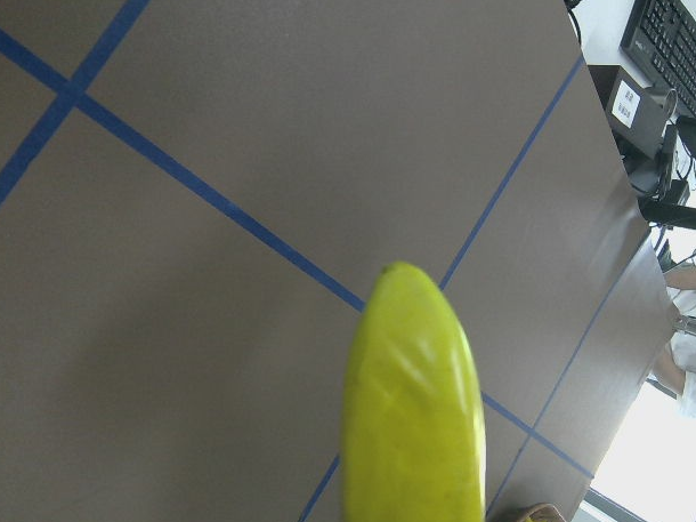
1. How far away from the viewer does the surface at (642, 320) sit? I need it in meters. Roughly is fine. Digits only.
1.02
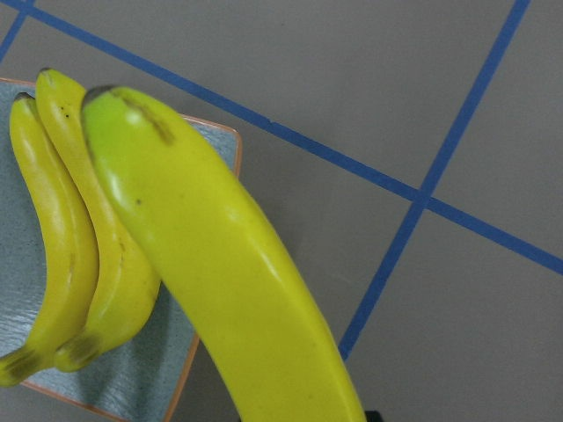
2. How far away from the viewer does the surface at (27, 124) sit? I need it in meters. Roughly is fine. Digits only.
0.29
